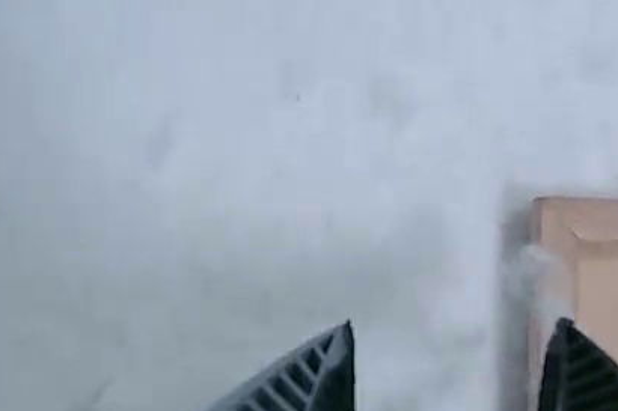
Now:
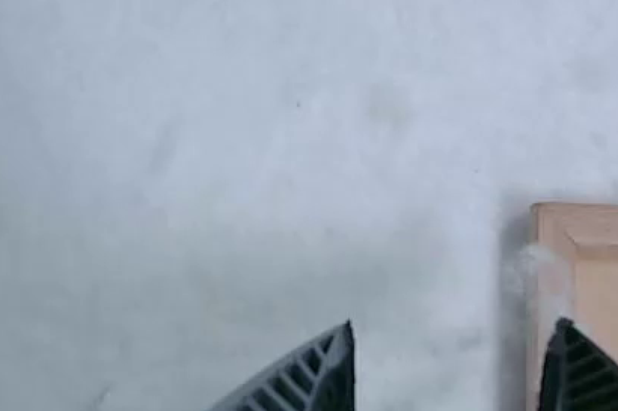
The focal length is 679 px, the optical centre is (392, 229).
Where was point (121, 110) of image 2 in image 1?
[116, 104]
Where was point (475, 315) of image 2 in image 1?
[476, 312]
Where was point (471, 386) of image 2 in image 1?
[472, 383]
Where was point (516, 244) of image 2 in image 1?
[518, 241]
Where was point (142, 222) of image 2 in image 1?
[138, 218]
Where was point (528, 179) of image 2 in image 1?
[530, 174]
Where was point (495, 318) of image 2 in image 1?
[496, 315]
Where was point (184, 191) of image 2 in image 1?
[181, 187]
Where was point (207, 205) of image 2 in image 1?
[204, 201]
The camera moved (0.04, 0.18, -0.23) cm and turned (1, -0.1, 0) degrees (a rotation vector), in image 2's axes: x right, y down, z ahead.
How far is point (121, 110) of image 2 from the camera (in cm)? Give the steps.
Match in image 1: (116, 104)
Lens distortion: small
With the camera's turn undone = (116, 104) rotated by (-1, 0.1, 0) degrees = (118, 116)
Parallax in y = 116 − 110 = 6 px, too small to triangulate
Depth ≈ 15.8 cm
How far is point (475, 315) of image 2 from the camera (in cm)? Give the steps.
Match in image 1: (476, 312)
Lens distortion: small
With the camera's turn undone = (476, 312) rotated by (-1, 0.1, 0) degrees = (477, 324)
Parallax in y = 324 − 315 = 9 px, too small to triangulate
Depth ≈ 15.8 cm
